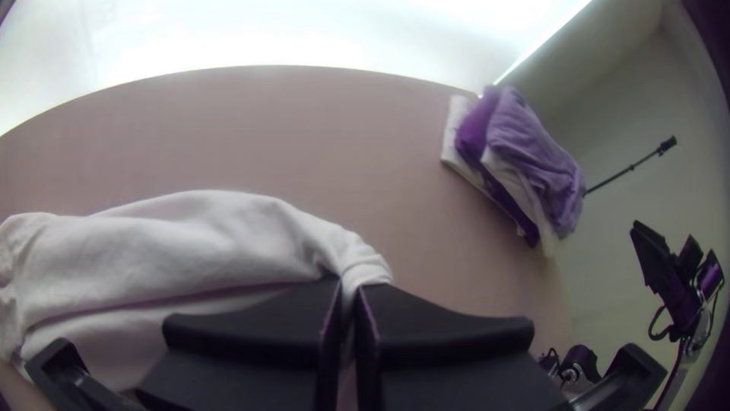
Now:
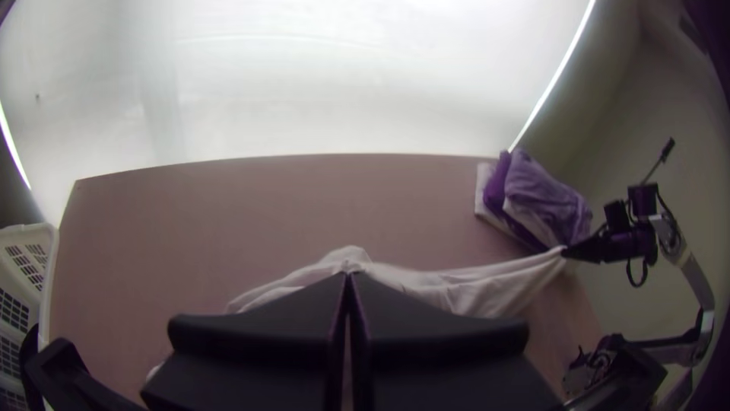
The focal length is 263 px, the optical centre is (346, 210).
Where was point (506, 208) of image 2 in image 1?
[485, 160]
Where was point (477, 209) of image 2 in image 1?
[444, 154]
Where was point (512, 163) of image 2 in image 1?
[500, 103]
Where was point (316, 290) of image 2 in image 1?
on the gripper
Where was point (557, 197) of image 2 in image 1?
[552, 161]
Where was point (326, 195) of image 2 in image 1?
[224, 126]
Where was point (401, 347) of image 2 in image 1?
on the gripper
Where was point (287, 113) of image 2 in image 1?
[201, 17]
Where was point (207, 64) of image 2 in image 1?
out of view
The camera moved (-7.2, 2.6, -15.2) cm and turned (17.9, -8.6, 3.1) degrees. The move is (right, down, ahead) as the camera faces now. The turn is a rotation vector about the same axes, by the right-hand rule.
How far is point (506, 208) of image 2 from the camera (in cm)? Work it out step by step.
Same point in image 1: (485, 160)
Lens distortion: too large to triangulate
Depth by eye ≈ 50.0 cm
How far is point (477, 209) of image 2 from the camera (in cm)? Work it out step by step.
Same point in image 1: (444, 154)
Lens distortion: too large to triangulate
Depth by eye ≈ 55.7 cm
